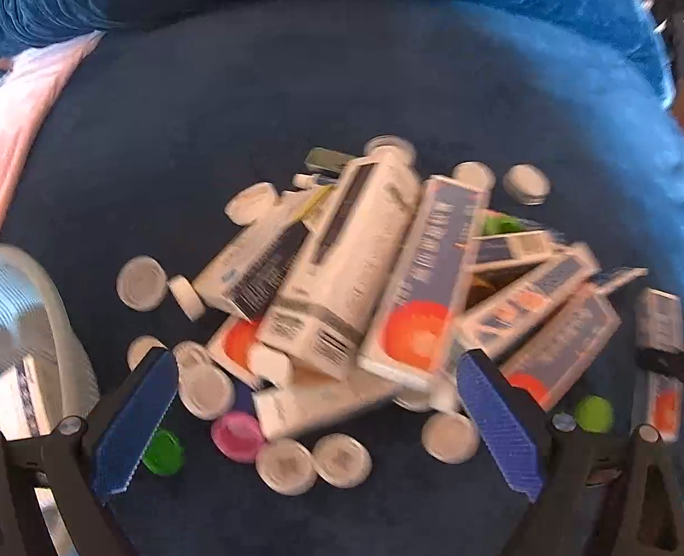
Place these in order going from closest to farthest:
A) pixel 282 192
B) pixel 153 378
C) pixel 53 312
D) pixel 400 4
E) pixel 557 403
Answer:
pixel 153 378, pixel 53 312, pixel 557 403, pixel 282 192, pixel 400 4

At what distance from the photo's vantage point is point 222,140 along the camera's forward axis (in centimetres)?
29.1

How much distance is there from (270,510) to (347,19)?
1.817 ft

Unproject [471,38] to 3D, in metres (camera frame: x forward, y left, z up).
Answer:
(0.381, -0.195, 0.338)

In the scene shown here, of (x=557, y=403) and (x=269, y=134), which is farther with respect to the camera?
(x=269, y=134)

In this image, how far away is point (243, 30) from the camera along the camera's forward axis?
14.91 inches

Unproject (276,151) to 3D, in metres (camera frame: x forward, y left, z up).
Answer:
(0.285, 0.057, 0.111)

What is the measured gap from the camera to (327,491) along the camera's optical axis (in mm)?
177

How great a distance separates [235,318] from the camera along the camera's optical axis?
0.203 metres

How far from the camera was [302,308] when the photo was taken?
6.72 inches

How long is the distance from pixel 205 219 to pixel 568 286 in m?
0.272

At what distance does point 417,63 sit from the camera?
346 millimetres

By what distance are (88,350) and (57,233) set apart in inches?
5.30

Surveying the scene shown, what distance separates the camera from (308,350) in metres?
0.162

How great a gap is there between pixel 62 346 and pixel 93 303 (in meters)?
0.095

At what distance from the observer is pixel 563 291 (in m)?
0.191

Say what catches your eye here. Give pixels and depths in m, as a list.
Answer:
- blue blanket (210, 105): 0.313 m

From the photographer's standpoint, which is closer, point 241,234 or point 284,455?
point 284,455
